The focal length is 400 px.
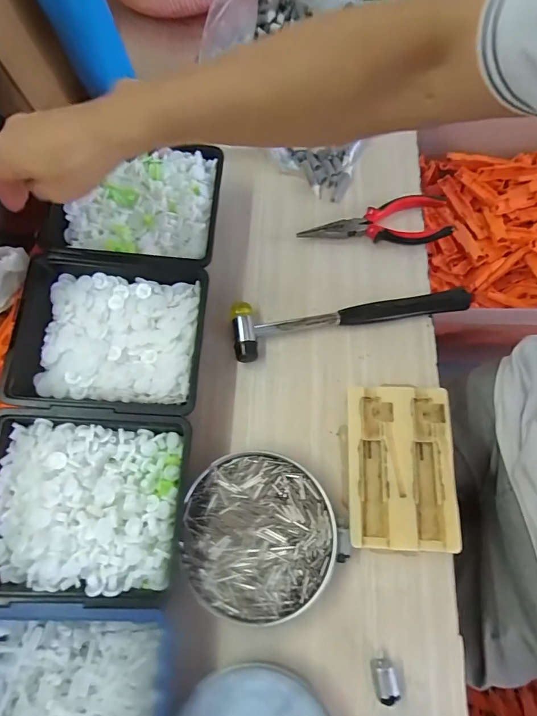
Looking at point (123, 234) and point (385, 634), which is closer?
point (385, 634)

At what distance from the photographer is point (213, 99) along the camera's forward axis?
0.268 metres

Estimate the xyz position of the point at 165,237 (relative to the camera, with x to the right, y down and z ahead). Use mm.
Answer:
(-106, -124, 412)

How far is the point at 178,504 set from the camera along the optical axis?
33.8 centimetres

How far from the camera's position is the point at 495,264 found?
0.651 metres

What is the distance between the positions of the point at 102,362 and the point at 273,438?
0.175m

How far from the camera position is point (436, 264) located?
65.6cm

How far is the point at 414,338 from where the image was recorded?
1.336ft

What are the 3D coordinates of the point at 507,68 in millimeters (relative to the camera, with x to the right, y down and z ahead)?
(125, -152, 211)

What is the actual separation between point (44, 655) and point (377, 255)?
46.9cm

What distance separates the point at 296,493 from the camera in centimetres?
35.4

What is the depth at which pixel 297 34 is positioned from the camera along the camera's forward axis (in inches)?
9.45

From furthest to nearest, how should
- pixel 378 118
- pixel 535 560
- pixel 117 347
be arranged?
pixel 535 560 → pixel 117 347 → pixel 378 118

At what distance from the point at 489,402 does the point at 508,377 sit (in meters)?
0.035

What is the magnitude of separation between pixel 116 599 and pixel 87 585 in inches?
0.97

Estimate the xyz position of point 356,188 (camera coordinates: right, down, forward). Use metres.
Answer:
(0.103, -0.196, 0.467)

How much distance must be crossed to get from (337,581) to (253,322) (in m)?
0.247

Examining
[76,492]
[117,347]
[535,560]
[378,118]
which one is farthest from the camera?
[535,560]

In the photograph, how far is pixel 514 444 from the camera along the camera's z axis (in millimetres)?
428

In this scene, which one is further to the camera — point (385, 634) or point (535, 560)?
point (535, 560)

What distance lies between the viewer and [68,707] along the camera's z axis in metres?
0.299

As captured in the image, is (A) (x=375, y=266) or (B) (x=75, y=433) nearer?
(B) (x=75, y=433)

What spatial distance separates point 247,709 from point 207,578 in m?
0.097
